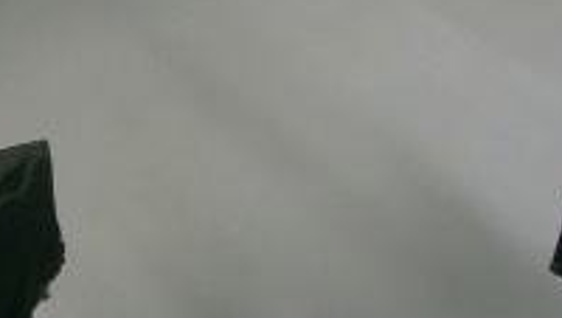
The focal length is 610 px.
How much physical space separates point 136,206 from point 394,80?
0.097 meters

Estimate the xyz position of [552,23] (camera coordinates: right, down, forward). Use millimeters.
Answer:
(98, -49, 224)

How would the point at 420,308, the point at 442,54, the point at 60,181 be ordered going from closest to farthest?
the point at 420,308, the point at 60,181, the point at 442,54

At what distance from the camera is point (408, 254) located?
179mm

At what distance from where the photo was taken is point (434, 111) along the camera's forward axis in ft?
0.674

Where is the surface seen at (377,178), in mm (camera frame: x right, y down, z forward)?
(30, 6, 192)

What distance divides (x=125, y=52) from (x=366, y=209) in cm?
10.6

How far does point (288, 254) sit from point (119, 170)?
0.061m

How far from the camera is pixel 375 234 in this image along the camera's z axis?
7.19 inches

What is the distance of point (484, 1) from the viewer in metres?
0.231

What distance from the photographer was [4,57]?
0.728ft

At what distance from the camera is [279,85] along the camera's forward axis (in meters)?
0.213

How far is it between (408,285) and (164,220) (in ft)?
0.243

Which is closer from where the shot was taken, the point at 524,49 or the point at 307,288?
the point at 307,288

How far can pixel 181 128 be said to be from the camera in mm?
204

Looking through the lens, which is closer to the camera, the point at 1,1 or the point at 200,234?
the point at 200,234

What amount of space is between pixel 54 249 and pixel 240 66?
0.455ft

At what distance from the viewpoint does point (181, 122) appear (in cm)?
20.5

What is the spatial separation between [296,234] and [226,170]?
31 mm

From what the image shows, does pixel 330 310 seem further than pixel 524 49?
No

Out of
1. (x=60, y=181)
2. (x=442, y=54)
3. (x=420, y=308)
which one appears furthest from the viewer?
(x=442, y=54)

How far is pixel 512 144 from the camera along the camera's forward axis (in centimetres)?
19.8

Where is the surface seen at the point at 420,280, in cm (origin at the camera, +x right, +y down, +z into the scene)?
(3.9, 3.4, 17.5)
